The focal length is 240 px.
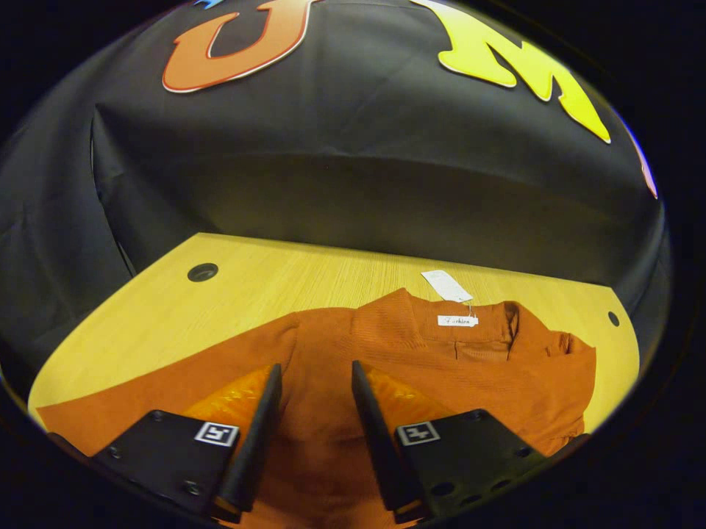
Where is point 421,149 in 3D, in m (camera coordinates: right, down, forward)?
(0.096, -0.170, 0.266)

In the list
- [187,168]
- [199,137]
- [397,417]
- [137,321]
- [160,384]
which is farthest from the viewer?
[187,168]

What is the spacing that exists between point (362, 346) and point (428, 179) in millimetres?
257

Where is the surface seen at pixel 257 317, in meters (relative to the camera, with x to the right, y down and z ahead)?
(-0.114, 0.074, 0.259)

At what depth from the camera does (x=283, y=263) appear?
36.3 centimetres

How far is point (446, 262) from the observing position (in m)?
0.409

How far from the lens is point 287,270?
0.347m

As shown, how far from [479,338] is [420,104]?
0.340 meters

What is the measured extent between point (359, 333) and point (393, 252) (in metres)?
0.209

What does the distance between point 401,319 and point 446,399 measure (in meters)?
0.119

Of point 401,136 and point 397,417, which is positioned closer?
point 397,417

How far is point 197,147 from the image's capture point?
263mm

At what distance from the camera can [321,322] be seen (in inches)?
10.22

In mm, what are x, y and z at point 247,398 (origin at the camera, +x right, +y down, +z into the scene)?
(-50, 76, 90)

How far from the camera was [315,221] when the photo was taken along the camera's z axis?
1.226 ft

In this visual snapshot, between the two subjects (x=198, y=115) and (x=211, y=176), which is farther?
(x=211, y=176)

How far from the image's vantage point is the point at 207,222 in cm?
38.9

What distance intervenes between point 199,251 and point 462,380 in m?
0.463

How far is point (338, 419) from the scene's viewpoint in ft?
0.537

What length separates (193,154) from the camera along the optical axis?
27.2cm

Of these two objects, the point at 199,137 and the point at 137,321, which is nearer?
the point at 137,321

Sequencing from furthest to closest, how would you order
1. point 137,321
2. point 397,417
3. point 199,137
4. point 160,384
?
1. point 199,137
2. point 137,321
3. point 160,384
4. point 397,417

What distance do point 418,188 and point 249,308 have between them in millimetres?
294
